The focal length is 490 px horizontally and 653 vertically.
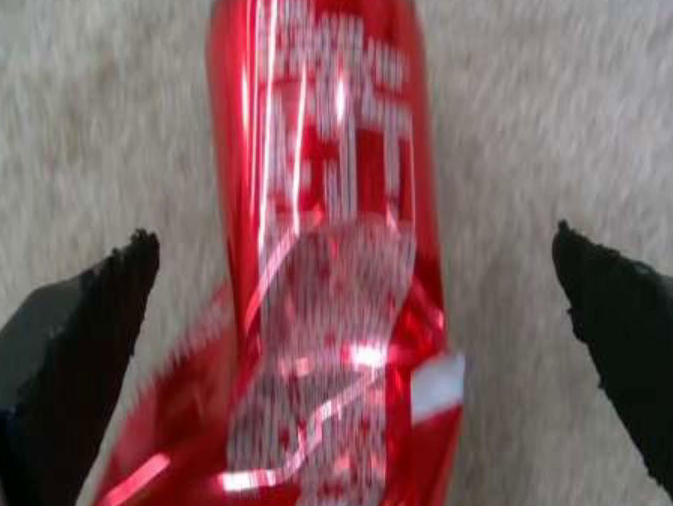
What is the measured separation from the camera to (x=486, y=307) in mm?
145

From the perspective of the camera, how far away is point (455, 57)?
160mm

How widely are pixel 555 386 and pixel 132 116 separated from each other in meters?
0.140

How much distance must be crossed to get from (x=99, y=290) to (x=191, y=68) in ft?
0.251

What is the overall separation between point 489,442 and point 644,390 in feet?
0.163

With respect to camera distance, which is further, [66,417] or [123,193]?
[123,193]

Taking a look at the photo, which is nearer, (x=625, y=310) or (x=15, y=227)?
(x=625, y=310)

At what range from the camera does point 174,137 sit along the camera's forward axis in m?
0.150

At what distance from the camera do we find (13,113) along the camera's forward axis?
0.149 meters

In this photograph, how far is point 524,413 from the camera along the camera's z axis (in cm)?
14.0

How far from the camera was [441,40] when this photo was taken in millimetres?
161

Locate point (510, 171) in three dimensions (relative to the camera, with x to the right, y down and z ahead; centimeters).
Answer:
(5.4, -1.9, 15.3)

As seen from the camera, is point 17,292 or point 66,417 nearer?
point 66,417

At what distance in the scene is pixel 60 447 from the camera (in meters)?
0.080

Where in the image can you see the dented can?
[330, 260]

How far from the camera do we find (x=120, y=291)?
0.104 m

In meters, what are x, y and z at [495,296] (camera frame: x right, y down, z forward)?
(0.047, 0.010, 0.145)
